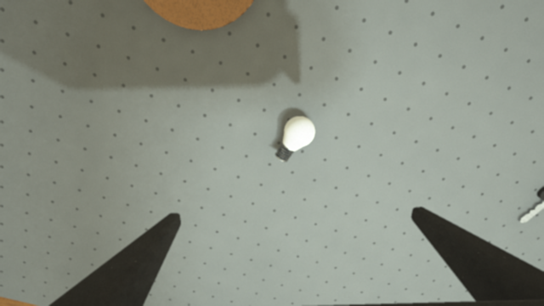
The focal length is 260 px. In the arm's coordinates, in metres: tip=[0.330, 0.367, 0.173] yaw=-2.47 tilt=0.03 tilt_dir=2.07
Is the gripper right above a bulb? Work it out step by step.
Bulb: pixel (295, 137)
Where the gripper would land: (283, 131)
Error right in the image ≈ 0.008 m
Error up in the image ≈ 0.002 m
Image right, in the arm's axes = (cos(yaw), sin(yaw)) = (cos(-2.47), sin(-2.47)) = (-0.783, -0.622)
Image up, in the arm's axes = (-sin(yaw), cos(yaw)) = (0.622, -0.783)
Move = error right × image right + error up × image up = 0.008 × (-0.783, -0.622) + 0.002 × (0.622, -0.783) = (-0.005, -0.007) m
Goal = tip + move = (0.330, 0.367) + (-0.005, -0.007) = (0.325, 0.360) m
Distance to move = √((-0.005)² + (-0.007)²) = 0.009 m
Lined up (within 0.02 m)? 0.009 < 0.02, so yes
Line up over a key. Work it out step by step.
Key: pixel (535, 207)
Where the gripper would land: (283, 131)
Error right in the image ≈ 0.230 m
Error up in the image ≈ -0.078 m
Image right, in the arm's axes = (cos(yaw), sin(yaw)) = (cos(-2.47), sin(-2.47)) = (-0.783, -0.622)
Image up, in the arm's axes = (-sin(yaw), cos(yaw)) = (0.622, -0.783)
Move = error right × image right + error up × image up = 0.230 × (-0.783, -0.622) + (-0.078) × (0.622, -0.783) = (-0.229, -0.082) m
Goal = tip + move = (0.330, 0.367) + (-0.229, -0.082) = (0.101, 0.285) m
Distance to move = √((-0.229)² + (-0.082)²) = 0.243 m
Lined up before the move (within 0.02 m)? 0.243 ≥ 0.02, so no
